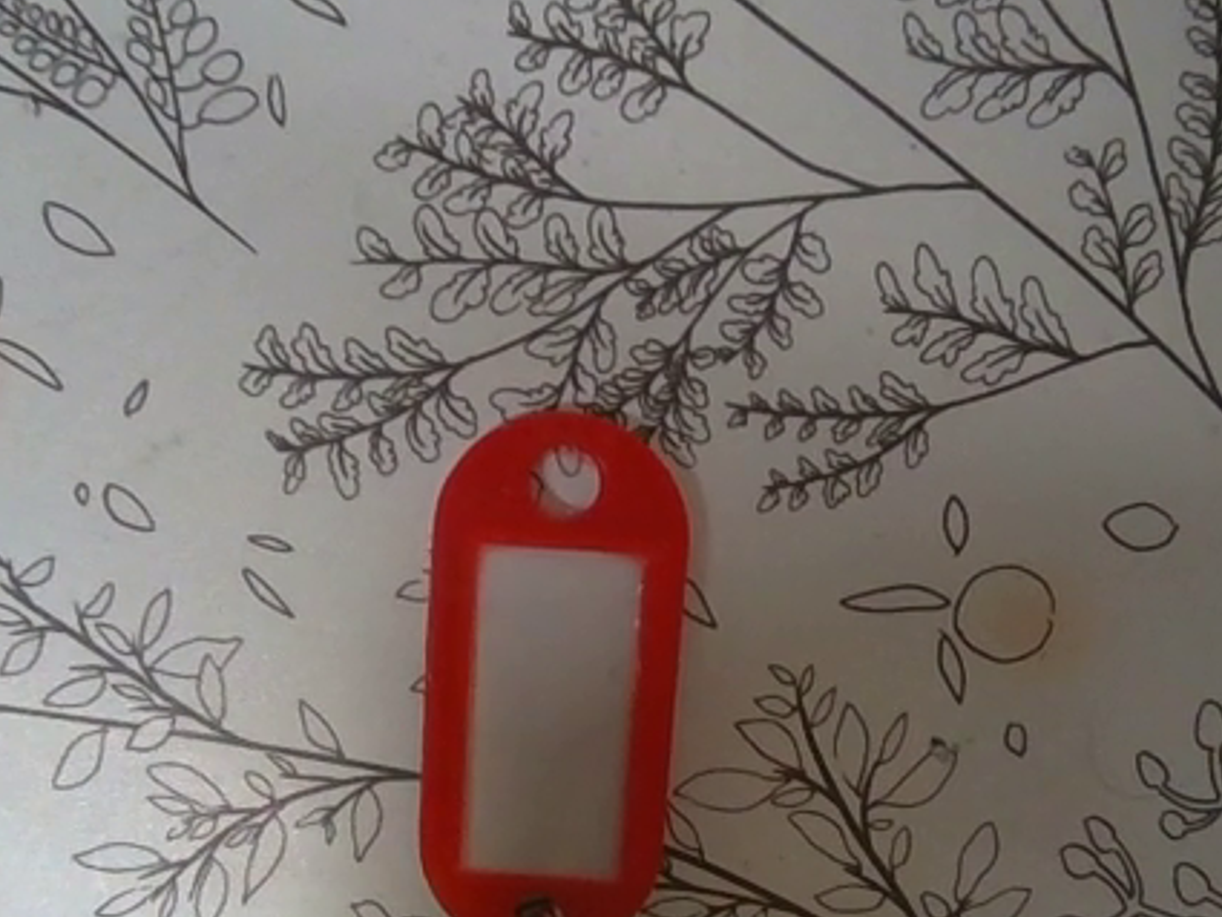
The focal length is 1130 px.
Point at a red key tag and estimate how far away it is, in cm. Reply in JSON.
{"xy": [556, 590], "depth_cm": 9.9}
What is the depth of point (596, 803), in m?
0.102
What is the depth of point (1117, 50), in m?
0.091
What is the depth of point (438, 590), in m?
0.098
